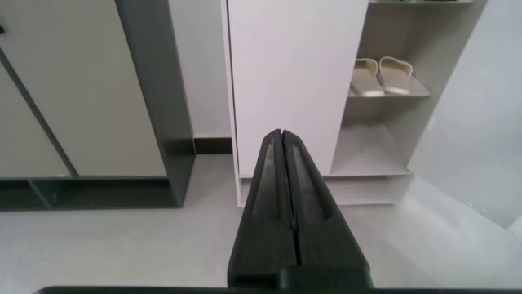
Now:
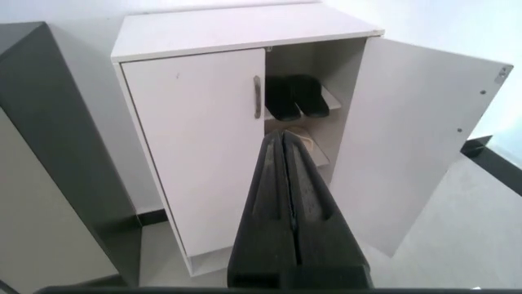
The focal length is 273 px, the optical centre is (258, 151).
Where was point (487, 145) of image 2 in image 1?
out of view
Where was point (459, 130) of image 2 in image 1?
out of view
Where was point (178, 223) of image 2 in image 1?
[240, 121]
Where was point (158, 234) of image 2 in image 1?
[211, 164]
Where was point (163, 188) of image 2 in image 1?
[234, 61]
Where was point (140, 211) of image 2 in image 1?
[197, 135]
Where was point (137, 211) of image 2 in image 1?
[194, 135]
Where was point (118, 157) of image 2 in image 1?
[187, 61]
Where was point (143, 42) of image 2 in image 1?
out of view
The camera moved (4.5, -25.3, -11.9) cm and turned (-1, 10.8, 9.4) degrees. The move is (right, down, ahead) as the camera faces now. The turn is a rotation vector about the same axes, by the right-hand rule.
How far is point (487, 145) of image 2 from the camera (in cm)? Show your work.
Match in image 1: out of view, so can't triangulate
Estimated depth ≈ 148.9 cm
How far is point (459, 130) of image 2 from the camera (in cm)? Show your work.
Match in image 1: out of view, so can't triangulate
Estimated depth ≈ 51.3 cm
